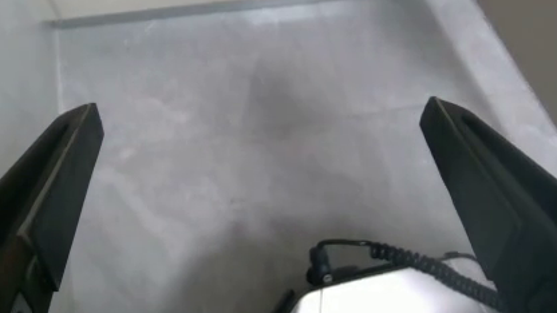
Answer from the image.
Input: How far from the camera would you say pixel (374,40) is? Tell me briefly.
Output: I'd say 89.3 centimetres.
Input: What's the range from the camera to pixel (299,107)? Tell me briefly.
Output: About 82.7 centimetres.
Input: Which object has the greater depth, pixel (221,225) or pixel (471,82)? Tell me briefly.
Output: Pixel (471,82) lies farther out.
Input: closer to camera: pixel (343,92) or pixel (101,276)? Tell me briefly.
Output: Going with pixel (101,276).
Input: How far is pixel (410,35) from where the picture was taken? Tell me briefly.
Output: Somewhere near 91.3 centimetres.
Input: How far is pixel (221,225) away from pixel (410,35)? Tell me briefly.
Output: roughly 54.3 centimetres
